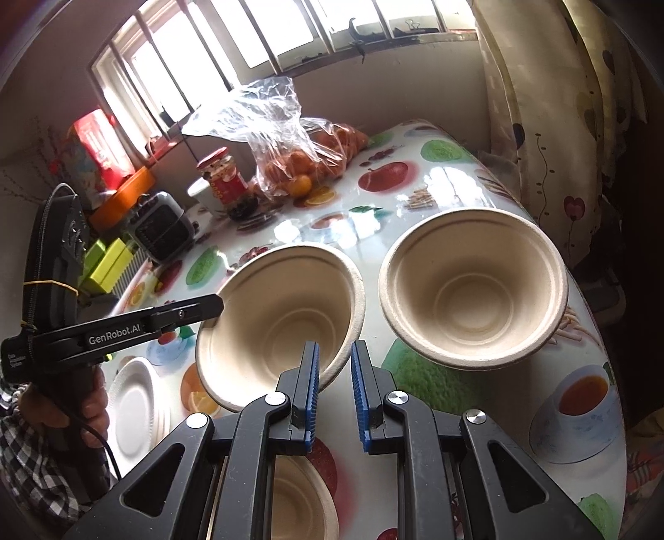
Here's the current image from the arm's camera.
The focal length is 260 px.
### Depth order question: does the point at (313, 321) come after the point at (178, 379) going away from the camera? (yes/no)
No.

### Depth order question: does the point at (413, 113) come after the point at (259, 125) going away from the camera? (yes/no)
Yes.

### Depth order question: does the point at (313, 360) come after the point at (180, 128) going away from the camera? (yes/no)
No.

